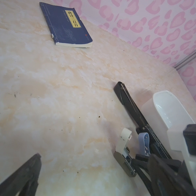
The lateral and vertical move bringing the gripper in line with the blue book at pixel (66, 25) is eighty-eight millimetres left and one hundred twenty-six millimetres up.
The estimated depth of the blue book at pixel (66, 25) from the camera is three hundred seventy-six millimetres.
